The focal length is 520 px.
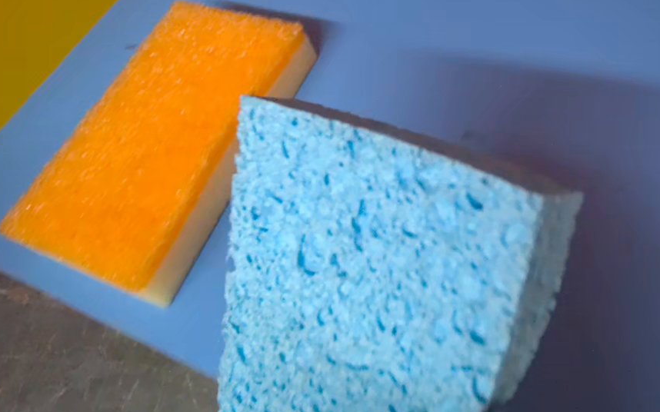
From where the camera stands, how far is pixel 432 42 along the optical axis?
8.69 inches

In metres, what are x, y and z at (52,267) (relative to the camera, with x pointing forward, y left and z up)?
(0.230, 0.103, -0.020)

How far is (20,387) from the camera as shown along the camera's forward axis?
15.39 inches

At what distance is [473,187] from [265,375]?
0.207 ft

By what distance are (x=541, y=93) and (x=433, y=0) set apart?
0.073 meters

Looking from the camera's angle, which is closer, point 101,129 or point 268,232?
point 268,232

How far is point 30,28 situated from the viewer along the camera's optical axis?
10.96 inches

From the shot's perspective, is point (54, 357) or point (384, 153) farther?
point (54, 357)

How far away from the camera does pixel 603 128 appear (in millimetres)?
176

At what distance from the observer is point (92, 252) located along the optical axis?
0.201 m

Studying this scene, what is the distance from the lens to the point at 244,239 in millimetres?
120

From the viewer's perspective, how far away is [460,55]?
213 mm

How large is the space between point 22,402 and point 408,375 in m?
0.365

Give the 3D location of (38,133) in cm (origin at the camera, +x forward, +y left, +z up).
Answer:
(27.3, 13.1, 3.4)

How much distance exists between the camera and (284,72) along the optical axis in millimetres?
222

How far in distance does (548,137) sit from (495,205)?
0.400 feet

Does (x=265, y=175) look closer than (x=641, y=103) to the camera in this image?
Yes
